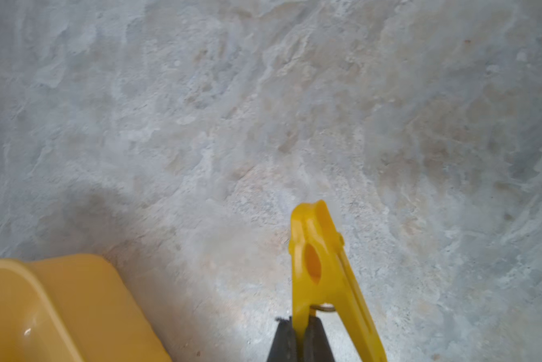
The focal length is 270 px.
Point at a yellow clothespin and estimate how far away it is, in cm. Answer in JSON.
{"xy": [324, 280], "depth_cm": 8.5}
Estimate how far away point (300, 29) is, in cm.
20.0
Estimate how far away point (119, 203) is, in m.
0.245
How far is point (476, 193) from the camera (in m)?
0.169
